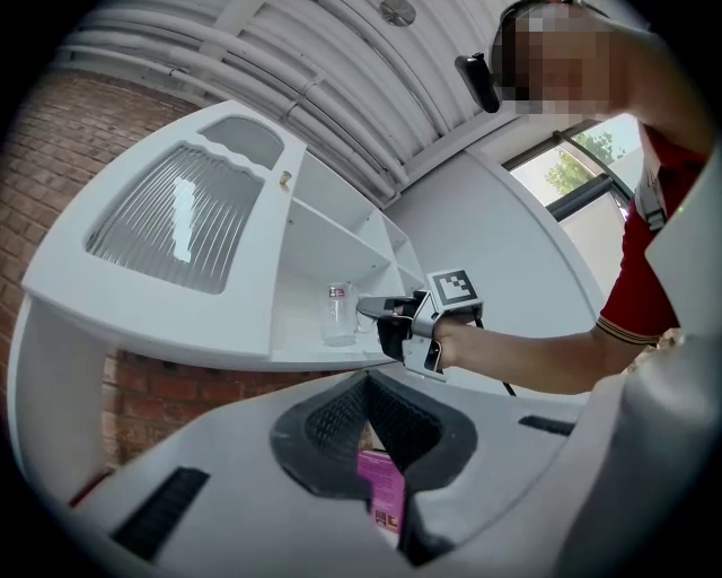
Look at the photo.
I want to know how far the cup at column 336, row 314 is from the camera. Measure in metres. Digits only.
0.284
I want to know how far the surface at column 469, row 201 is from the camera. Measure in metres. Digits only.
1.068
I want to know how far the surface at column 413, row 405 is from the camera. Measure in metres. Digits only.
0.069
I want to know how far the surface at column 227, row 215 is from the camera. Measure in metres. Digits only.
0.203
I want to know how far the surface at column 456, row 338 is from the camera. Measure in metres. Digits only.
0.211
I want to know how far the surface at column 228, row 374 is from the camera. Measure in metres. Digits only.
0.337
